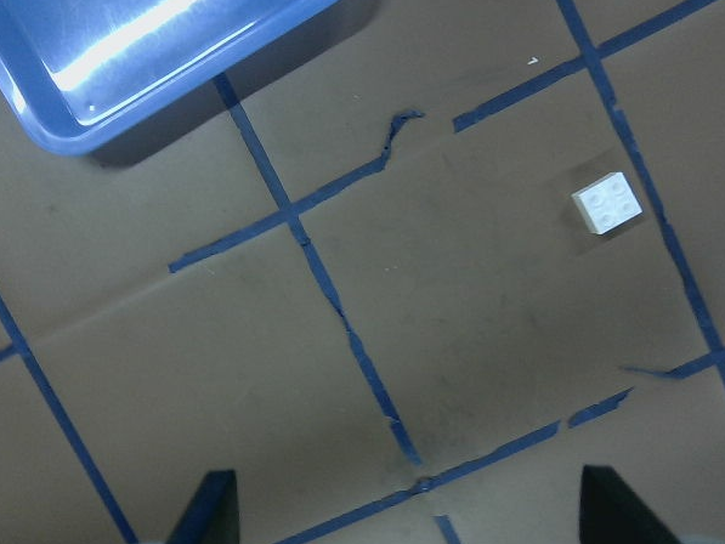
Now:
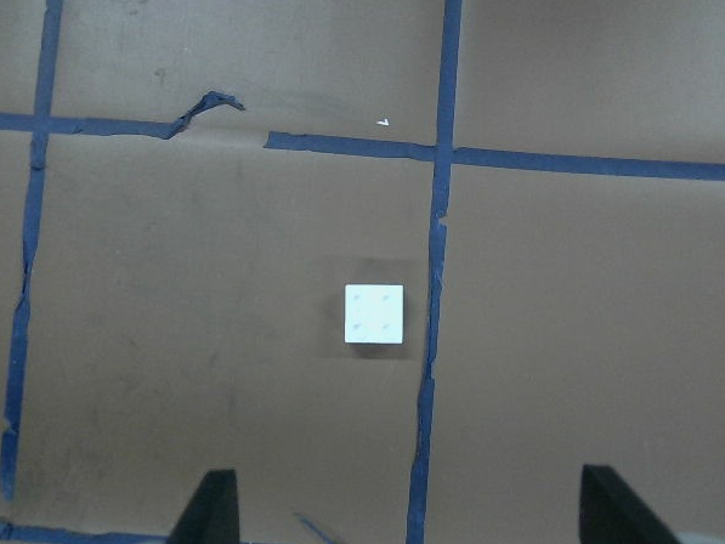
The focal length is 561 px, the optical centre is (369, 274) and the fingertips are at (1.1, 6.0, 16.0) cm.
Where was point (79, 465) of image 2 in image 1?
[453, 417]
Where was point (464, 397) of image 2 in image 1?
[697, 226]
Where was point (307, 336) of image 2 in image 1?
[562, 247]
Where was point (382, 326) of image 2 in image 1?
[623, 208]
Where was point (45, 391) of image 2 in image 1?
[402, 384]
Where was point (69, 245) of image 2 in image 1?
[359, 282]
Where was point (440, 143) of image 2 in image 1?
[583, 50]
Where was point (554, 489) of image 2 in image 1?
out of view
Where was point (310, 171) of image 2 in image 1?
[498, 130]
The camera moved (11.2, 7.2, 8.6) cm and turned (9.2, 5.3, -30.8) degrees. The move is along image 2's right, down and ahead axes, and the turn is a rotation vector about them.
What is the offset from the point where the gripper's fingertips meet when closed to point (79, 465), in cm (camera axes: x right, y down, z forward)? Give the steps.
In image 1: (453, 417)
Lens distortion: small
With the camera's turn undone = (453, 417) rotated by (-9.2, -5.3, 30.8) degrees = (292, 524)
Disparity in x = 292 - 79 = 213 px
Pixels from centre = 292 - 369 = -77 px
Depth = (focal length * move right - pixels from centre * move ahead) / disparity = (561 * 11.2 - (-77) * 8.6) / 213 = (6283.2 - (-662.2)) / 213 = 6945.4 / 213 = 32.6 cm
Right of the camera = (x - centre x) * depth / focal length = (79 - 369) * 32.6 / 561 = -16.9 cm
Down from the camera = (y - centre y) * depth / focal length = (465 - 274) * 32.6 / 561 = 11.1 cm
Offset = (right, down, depth) - fingertips = (-16.9, 11.1, 32.6) - (1.1, 6.0, 16.0) = (-18.0, 5.1, 16.6) cm
Between the fingers? no
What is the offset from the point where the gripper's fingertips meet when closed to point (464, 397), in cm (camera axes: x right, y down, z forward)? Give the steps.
In image 1: (697, 226)
Lens distortion: small
With the camera's turn undone = (697, 226) rotated by (-9.2, -5.3, 30.8) degrees = (595, 470)
Disparity in x = 595 - 464 = 131 px
Pixels from centre = 595 - 369 = 226 px
Depth = (focal length * move right - pixels from centre * move ahead) / disparity = (561 * 11.2 - 226 * 8.6) / 131 = (6283.2 - 1943.6) / 131 = 4339.6 / 131 = 33.1 cm
Right of the camera = (x - centre x) * depth / focal length = (464 - 369) * 33.1 / 561 = 5.6 cm
Down from the camera = (y - centre y) * depth / focal length = (397 - 274) * 33.1 / 561 = 7.3 cm
Offset = (right, down, depth) - fingertips = (5.6, 7.3, 33.1) - (1.1, 6.0, 16.0) = (4.5, 1.3, 17.1) cm
Between the fingers? no
